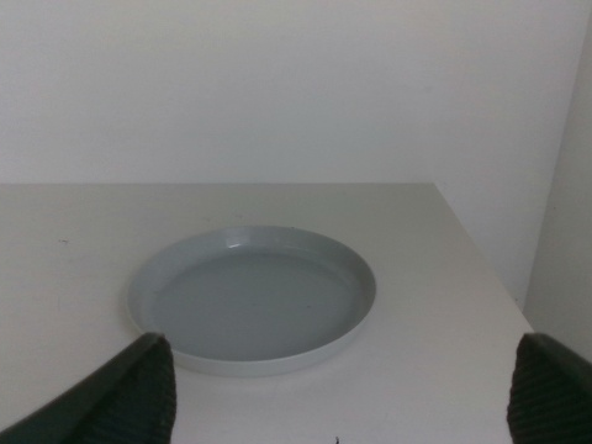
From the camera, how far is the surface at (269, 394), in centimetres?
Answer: 34.4 centimetres
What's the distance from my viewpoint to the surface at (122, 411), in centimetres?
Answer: 9.1 centimetres
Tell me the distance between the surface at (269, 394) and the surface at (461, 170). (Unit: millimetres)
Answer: 408 millimetres
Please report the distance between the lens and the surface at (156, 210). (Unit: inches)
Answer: 23.0 inches
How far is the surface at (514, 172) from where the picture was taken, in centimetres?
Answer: 65.5 centimetres
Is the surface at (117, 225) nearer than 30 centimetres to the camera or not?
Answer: no
